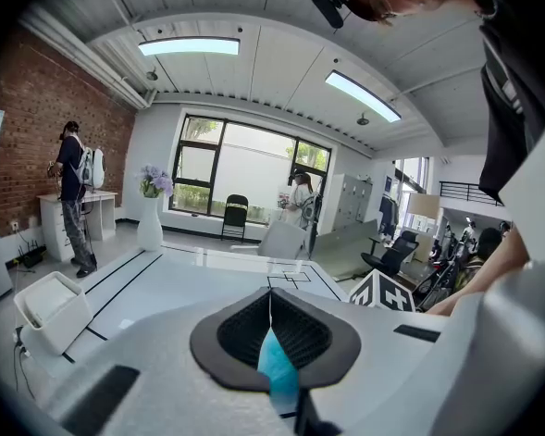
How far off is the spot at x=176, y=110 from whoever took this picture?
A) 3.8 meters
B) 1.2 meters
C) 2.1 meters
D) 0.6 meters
C)
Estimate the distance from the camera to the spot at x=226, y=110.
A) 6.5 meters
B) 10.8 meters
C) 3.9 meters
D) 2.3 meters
D)
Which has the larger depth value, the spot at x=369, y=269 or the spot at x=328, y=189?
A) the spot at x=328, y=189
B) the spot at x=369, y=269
A)
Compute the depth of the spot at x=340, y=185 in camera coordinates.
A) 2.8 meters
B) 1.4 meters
A)
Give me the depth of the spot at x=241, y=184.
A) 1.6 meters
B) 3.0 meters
B)
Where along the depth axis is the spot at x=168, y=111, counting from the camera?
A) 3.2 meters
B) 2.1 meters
B)
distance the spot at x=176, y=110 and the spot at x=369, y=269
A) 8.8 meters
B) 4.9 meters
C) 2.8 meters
B)
